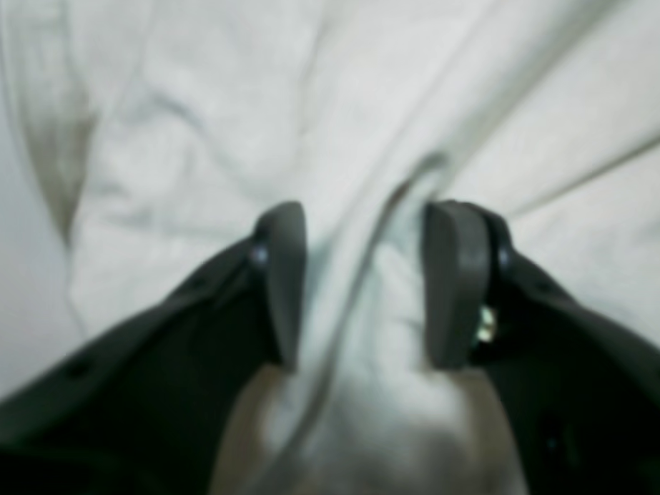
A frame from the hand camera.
t-shirt pixel: [584, 97]
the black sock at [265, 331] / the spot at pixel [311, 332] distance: can't see any black sock
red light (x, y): red light not found
